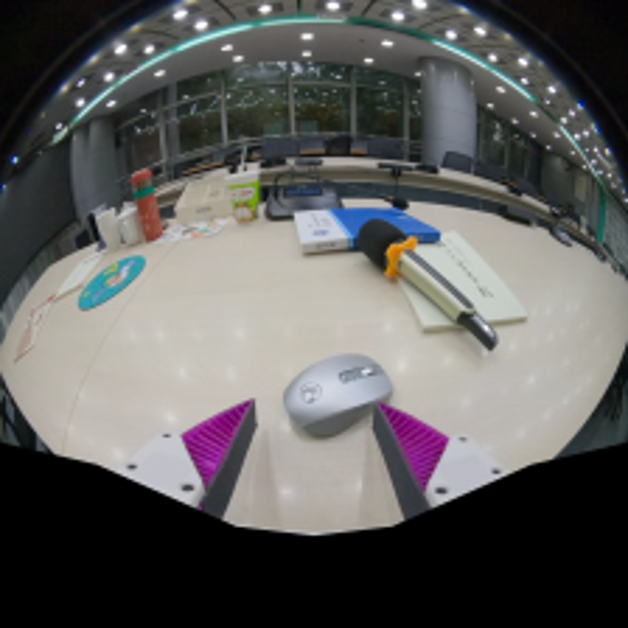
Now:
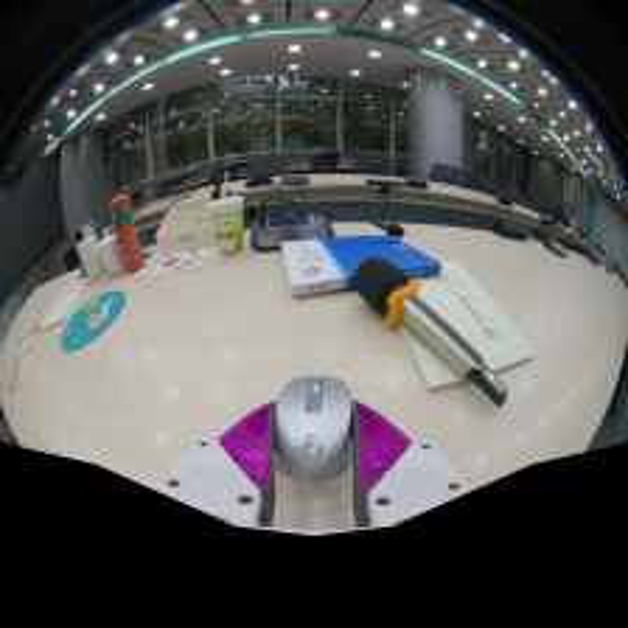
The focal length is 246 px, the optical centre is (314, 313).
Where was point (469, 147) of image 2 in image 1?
[483, 138]
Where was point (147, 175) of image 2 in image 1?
[160, 158]
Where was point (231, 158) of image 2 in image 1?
[244, 141]
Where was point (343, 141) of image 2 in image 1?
[357, 127]
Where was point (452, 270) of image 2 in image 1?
[452, 239]
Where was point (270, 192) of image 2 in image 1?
[284, 171]
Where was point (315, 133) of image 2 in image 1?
[329, 118]
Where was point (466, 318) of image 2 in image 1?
[462, 277]
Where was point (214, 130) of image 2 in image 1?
[227, 114]
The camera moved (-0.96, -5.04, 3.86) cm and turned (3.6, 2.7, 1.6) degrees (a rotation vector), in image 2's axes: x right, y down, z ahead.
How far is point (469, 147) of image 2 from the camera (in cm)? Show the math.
Match in image 1: (483, 138)
Lens distortion: too large to triangulate
Depth by eye ~ 364.6 cm
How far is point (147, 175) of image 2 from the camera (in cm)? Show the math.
Match in image 1: (160, 158)
Lens distortion: too large to triangulate
Depth by eye ~ 350.4 cm
